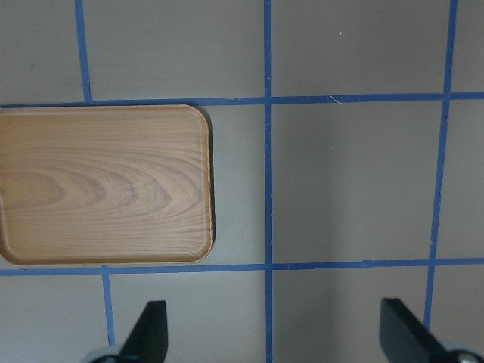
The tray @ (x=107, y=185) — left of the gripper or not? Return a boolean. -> True
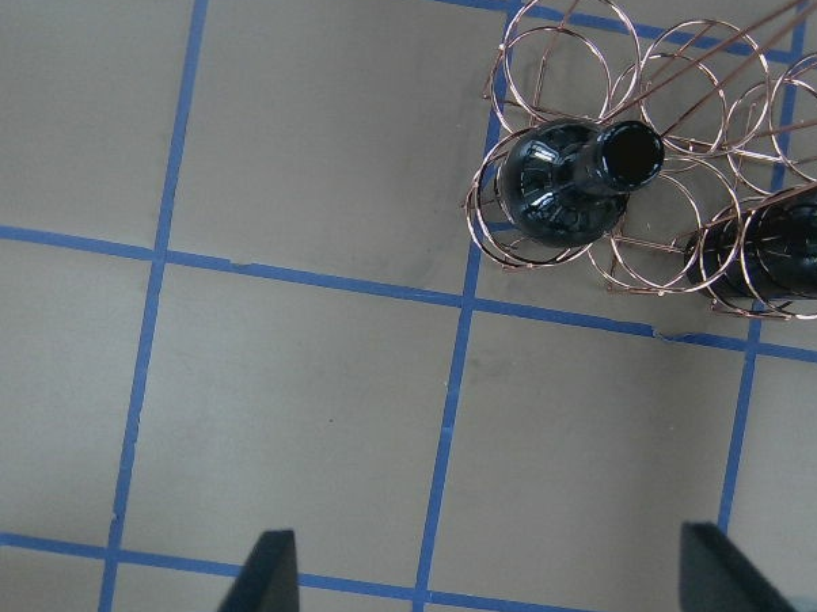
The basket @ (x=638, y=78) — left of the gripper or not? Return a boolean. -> False
